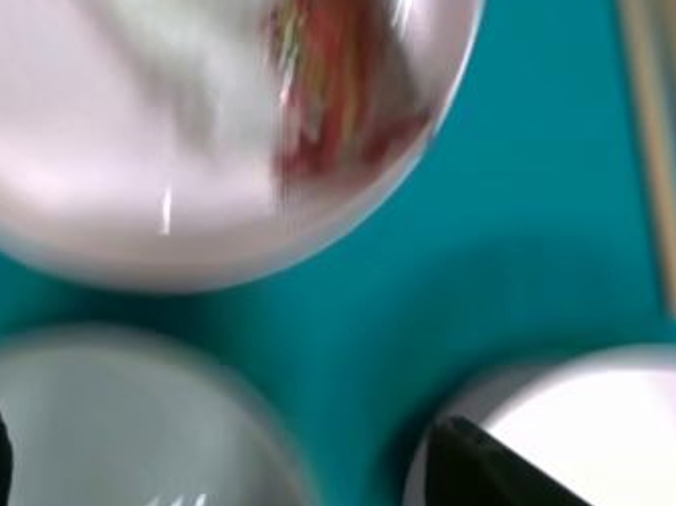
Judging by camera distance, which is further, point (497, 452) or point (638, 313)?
point (638, 313)

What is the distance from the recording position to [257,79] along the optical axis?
0.661ft

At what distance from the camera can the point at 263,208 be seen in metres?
0.203

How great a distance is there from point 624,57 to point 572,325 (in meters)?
0.090

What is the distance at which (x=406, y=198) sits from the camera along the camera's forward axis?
8.66 inches

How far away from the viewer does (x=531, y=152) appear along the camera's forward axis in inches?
8.91

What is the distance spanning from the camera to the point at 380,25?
201 millimetres

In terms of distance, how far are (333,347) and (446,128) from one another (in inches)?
3.17

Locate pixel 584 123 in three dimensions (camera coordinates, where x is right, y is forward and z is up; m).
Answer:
(0.079, 0.229, 0.043)

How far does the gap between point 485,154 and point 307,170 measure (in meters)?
0.062

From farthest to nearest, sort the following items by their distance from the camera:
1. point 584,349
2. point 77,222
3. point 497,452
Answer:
point 584,349, point 77,222, point 497,452

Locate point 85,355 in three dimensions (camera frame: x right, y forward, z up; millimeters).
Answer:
(-78, 197, -32)

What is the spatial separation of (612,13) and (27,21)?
0.188 m

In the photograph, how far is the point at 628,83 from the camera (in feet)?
0.755

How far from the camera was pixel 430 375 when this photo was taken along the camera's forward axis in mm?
227

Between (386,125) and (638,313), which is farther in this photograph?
(638,313)

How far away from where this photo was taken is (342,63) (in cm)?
19.3

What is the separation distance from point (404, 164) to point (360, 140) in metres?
0.015

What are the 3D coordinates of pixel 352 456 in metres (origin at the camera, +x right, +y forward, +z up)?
(0.004, 0.224, -0.067)

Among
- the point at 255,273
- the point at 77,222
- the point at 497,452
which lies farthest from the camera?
the point at 255,273

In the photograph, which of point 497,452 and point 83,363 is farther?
point 83,363

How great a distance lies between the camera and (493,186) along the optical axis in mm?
225

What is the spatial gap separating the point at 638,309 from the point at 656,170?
0.152ft
